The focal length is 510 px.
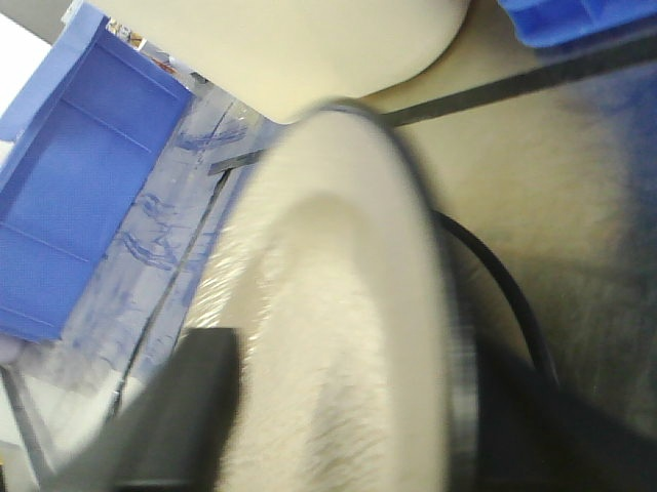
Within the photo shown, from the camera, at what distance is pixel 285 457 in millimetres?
179

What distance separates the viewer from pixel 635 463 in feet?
0.210

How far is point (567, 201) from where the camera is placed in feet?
0.704

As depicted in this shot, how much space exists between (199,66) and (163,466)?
382 mm

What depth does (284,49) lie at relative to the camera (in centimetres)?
36.5

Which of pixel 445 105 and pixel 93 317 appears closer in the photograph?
pixel 445 105

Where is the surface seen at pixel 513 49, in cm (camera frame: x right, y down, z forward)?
(10.5, -10.2, 28.6)

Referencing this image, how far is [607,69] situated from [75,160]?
695 mm

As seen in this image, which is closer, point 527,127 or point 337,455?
point 337,455

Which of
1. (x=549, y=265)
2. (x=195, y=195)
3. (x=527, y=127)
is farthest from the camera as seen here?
(x=195, y=195)

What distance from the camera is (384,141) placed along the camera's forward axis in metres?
0.133

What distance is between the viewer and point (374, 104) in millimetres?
370

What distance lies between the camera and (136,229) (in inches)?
28.43

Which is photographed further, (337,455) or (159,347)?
(159,347)

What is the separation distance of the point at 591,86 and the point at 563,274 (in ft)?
0.310

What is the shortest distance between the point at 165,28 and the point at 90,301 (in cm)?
45.7

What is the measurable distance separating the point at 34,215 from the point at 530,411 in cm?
75.8

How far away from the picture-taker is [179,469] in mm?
69

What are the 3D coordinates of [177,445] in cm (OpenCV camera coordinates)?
(-2.1, 3.1, 7.3)

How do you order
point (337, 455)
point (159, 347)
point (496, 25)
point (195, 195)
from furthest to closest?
point (195, 195) > point (159, 347) > point (496, 25) > point (337, 455)

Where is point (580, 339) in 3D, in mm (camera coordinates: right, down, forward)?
(91, 39, 183)

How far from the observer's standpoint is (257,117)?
60.8 centimetres

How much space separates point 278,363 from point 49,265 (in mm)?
630
